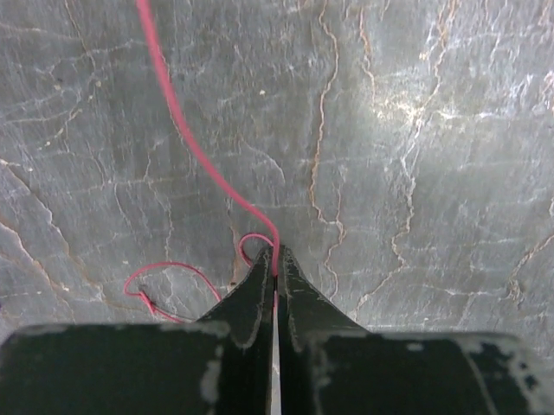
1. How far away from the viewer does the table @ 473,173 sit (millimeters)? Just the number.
128
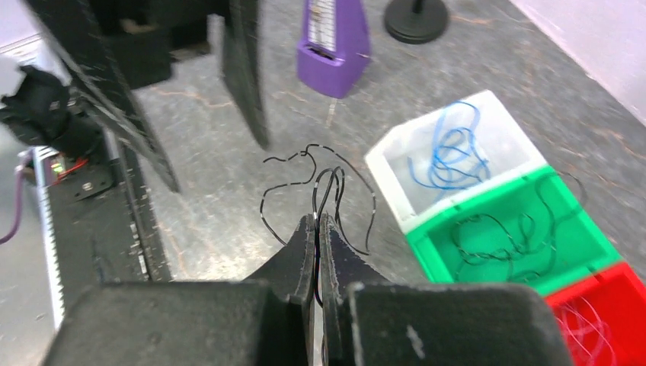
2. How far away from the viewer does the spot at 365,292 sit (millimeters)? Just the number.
33
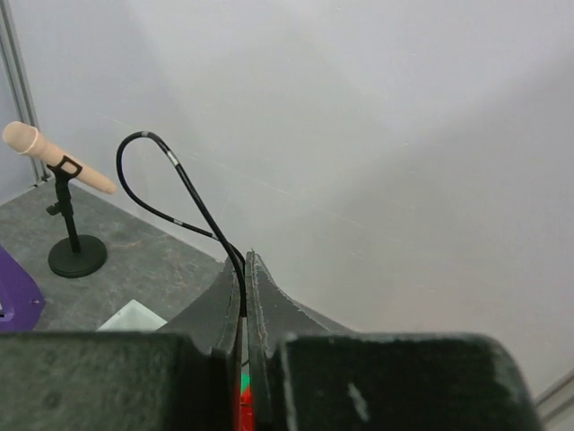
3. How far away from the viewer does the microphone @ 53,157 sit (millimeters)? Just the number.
615
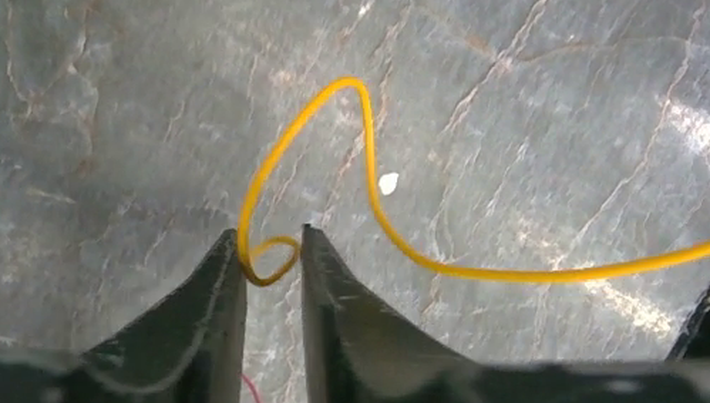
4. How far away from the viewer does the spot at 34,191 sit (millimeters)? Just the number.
158
